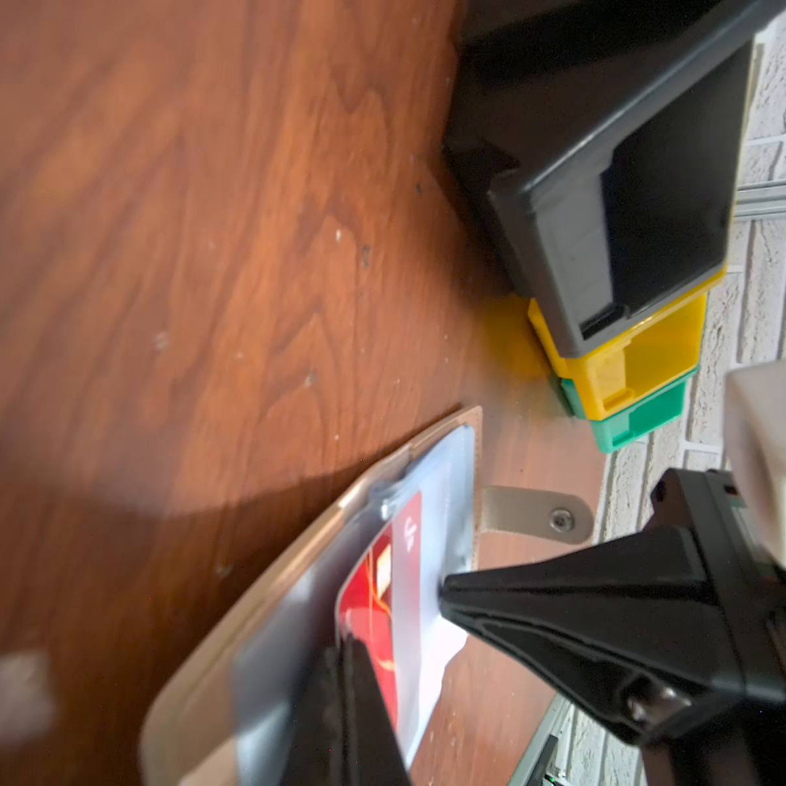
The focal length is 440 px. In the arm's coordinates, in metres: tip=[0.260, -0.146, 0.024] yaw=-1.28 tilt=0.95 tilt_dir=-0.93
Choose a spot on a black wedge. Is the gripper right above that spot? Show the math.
Black wedge: pixel (572, 171)
Where the gripper would land: (308, 645)
Offset right in the picture ~ 0.063 m
Offset up in the picture ~ 0.102 m
Picture right, in the arm's axes = (cos(yaw), sin(yaw)) = (cos(-1.28), sin(-1.28)) = (0.287, -0.958)
Picture up, in the arm's axes = (-sin(yaw), cos(yaw)) = (0.958, 0.287)
Move = offset right * picture right + offset up * picture up = 0.063 * (0.287, -0.958) + 0.102 * (0.958, 0.287) = (0.116, -0.031) m
Target = tip + move = (0.260, -0.146) + (0.116, -0.031) = (0.376, -0.177) m
Length of the move = sqrt(0.116**2 + (-0.031)**2) = 0.120 m
Lined up (within 0.02 m)? 0.120 >= 0.02, so no
